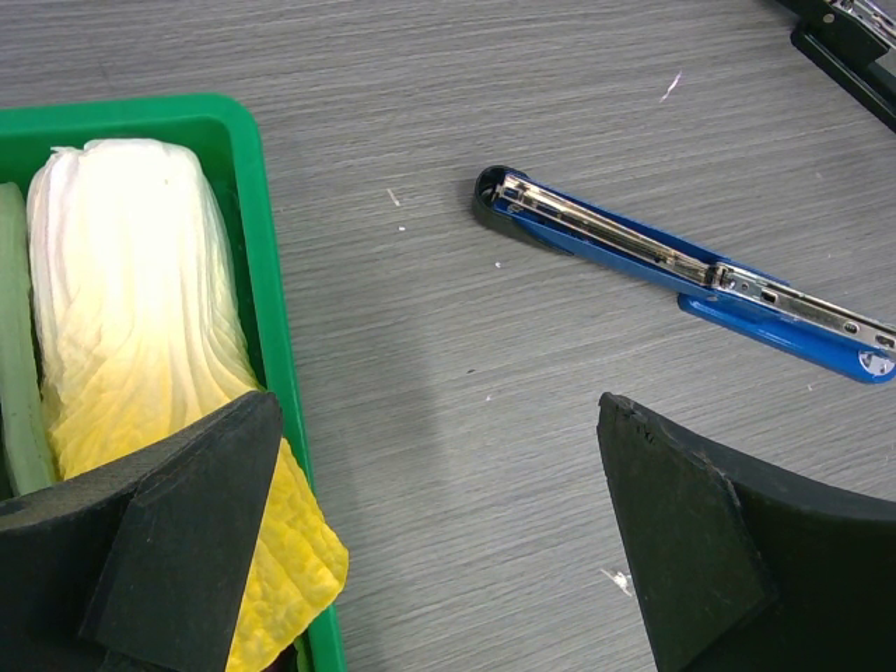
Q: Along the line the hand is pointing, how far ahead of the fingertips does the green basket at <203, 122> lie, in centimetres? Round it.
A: 13 cm
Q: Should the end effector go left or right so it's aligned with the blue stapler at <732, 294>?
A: Right
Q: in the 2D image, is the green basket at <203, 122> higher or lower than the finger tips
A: Higher
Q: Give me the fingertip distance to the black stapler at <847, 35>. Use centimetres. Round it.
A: 37 cm
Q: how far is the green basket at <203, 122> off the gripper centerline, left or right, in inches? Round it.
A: Left 4 in
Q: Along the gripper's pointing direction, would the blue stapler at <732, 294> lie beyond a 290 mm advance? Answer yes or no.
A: No
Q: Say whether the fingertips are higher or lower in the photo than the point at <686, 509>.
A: Higher
